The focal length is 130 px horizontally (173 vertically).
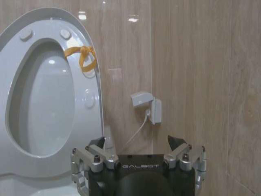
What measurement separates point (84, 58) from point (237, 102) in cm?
42.3

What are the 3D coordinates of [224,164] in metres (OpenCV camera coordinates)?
(0.245, 0.128, 0.342)

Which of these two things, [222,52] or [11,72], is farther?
[11,72]

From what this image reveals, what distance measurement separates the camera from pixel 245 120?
0.936ft

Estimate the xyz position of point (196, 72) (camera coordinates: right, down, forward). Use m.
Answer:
(0.224, -0.072, 0.454)

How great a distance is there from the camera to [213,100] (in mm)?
375

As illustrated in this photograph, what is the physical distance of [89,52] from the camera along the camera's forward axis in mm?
419

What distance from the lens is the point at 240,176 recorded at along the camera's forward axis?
0.301m

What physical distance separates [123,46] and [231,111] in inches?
22.33

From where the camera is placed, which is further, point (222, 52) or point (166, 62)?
point (166, 62)

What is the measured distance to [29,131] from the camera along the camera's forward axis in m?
0.427

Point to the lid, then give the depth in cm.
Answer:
(45,89), 45.0 cm

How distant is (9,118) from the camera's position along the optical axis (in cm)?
38.8

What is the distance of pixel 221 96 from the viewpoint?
0.347 meters

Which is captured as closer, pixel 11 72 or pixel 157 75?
pixel 11 72

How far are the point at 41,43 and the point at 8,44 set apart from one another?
91 millimetres

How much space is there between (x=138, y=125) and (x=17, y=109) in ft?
1.724

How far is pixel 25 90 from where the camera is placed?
0.430 meters
